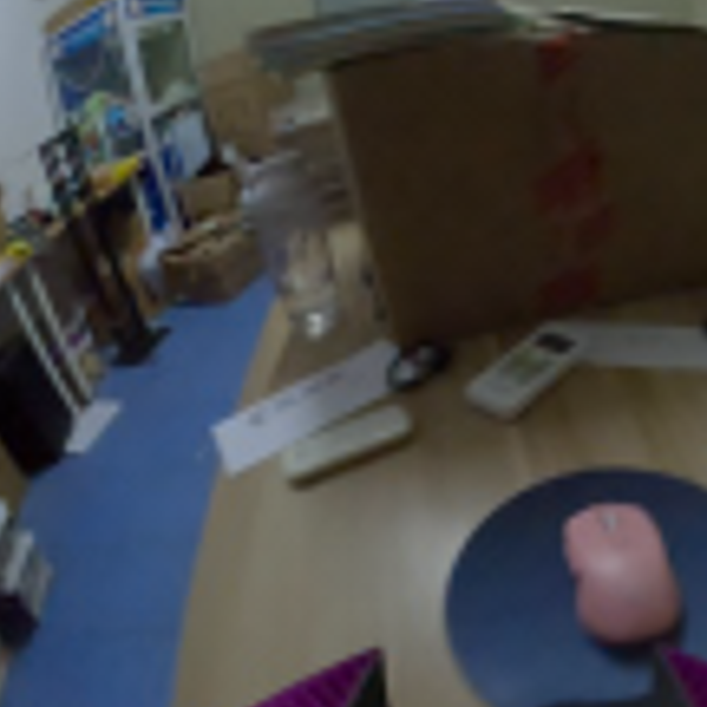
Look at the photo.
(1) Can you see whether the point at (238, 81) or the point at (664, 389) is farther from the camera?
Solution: the point at (238, 81)
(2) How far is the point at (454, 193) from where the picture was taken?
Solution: around 0.52 m
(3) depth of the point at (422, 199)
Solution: around 0.53 m
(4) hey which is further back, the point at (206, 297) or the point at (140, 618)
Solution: the point at (206, 297)
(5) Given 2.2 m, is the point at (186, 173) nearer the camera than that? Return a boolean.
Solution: false
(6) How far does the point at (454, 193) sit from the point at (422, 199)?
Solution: around 0.03 m
